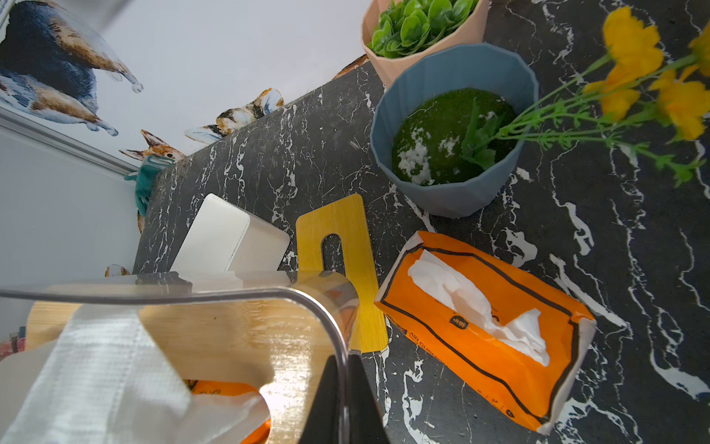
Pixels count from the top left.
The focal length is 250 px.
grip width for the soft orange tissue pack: 0.102 meters
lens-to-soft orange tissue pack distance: 0.206 meters
